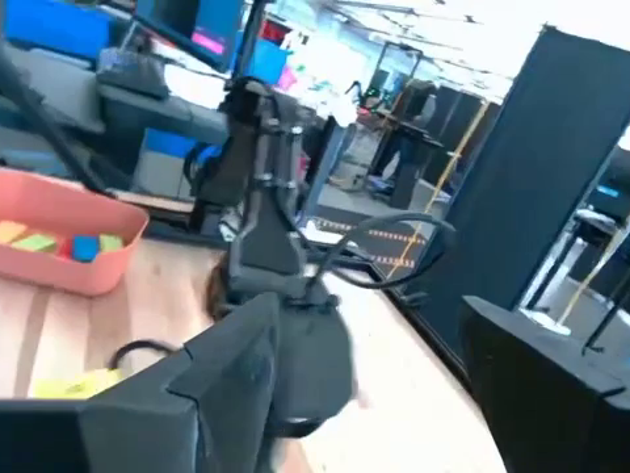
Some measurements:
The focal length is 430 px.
From the camera's viewpoint, the farther of the spot at (x=525, y=72) and the spot at (x=85, y=358) is the spot at (x=525, y=72).
Between the spot at (x=589, y=451) and the spot at (x=445, y=139), the object deeper in the scene is the spot at (x=445, y=139).
The actual distance between the spot at (x=589, y=451) and the spot at (x=445, y=139) is close to 215.9 inches.
From where the picture was taken, the spot at (x=553, y=304) is about 140.1 inches away.
The camera is separated from the spot at (x=318, y=247) by 37.7 inches.
Measured in 3D, the distance from the spot at (x=525, y=72) to the spot at (x=151, y=427) is 89.6 inches.
The distance between the lens and the spot at (x=151, y=427) is 1.8 inches.
